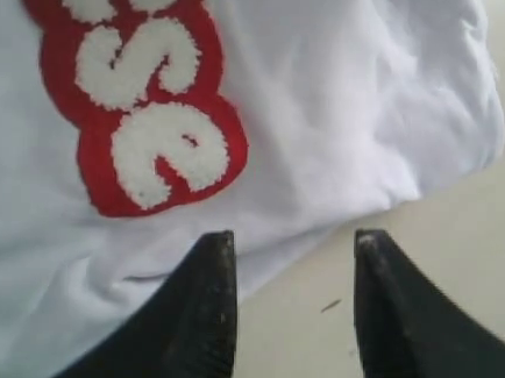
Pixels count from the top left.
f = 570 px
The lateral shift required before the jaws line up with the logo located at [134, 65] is 6 centimeters left.
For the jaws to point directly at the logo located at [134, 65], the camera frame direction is up.
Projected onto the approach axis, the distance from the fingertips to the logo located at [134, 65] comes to 11 centimeters.
